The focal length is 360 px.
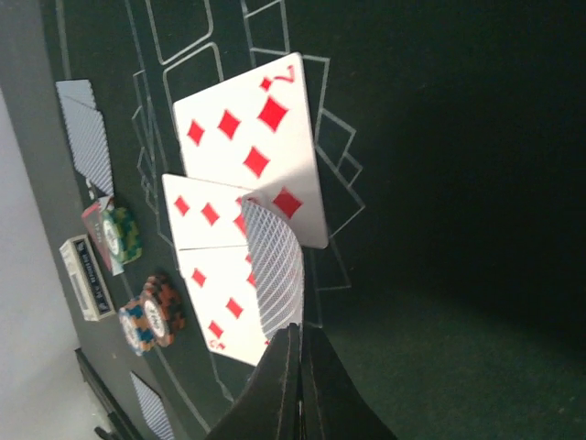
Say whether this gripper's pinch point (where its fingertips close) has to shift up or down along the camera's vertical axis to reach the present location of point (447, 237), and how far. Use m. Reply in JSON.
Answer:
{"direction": "up", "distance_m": 0.029}

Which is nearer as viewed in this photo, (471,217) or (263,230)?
(471,217)

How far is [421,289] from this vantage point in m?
0.098

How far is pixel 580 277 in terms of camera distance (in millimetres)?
71

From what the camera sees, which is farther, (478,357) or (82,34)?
(82,34)

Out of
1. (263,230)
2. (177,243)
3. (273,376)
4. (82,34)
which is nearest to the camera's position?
(273,376)

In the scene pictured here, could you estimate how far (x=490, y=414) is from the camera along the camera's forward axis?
0.306 ft

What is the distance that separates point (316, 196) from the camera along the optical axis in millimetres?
116

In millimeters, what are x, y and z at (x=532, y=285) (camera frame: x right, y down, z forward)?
(53, 14, 78)

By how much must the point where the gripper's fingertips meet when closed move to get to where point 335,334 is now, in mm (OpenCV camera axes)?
(14, 7, 33)

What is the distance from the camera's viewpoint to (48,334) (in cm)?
68.3

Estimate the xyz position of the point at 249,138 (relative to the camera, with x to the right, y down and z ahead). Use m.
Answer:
(-0.015, -0.030, 0.133)

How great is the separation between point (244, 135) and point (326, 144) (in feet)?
0.130

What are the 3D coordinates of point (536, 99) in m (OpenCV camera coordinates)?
(0.048, -0.023, 0.068)

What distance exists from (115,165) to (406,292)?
0.218 m

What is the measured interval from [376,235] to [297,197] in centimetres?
3.2

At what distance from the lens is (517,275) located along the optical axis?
0.260 feet

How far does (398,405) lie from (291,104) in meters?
0.103

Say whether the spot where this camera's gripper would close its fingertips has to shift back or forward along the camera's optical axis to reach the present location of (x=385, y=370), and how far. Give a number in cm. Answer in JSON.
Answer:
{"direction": "forward", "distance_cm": 2.1}

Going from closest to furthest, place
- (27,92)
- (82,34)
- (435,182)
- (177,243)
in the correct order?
(435,182)
(177,243)
(82,34)
(27,92)

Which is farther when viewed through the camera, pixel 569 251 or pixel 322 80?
pixel 322 80

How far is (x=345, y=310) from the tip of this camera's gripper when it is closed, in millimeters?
31

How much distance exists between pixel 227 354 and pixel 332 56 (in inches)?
6.27

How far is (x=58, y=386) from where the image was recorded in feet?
2.334

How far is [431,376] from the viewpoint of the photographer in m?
0.103

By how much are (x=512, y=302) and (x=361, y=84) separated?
6.5 centimetres

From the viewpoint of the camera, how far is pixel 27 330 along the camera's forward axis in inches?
25.86
